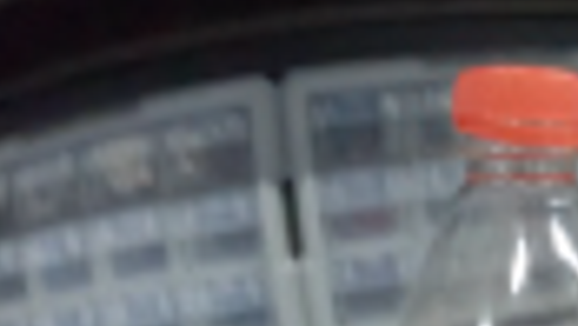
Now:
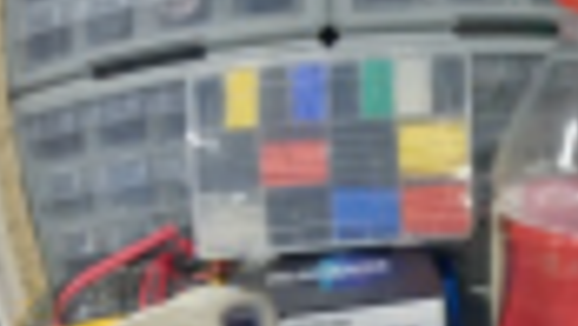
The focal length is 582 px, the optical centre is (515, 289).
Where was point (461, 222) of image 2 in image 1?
out of view
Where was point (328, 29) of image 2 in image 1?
out of view
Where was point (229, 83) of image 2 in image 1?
out of view
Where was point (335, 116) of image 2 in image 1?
out of view
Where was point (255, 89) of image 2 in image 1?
out of view
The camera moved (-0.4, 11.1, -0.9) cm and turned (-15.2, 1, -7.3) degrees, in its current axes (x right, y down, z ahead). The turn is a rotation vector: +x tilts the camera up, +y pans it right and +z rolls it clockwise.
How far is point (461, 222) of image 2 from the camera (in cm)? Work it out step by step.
Match in image 1: out of view, so can't triangulate
Depth by eye ≈ 39.0 cm
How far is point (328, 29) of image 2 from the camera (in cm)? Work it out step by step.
Match in image 1: out of view, so can't triangulate
Depth by eye ≈ 37.2 cm
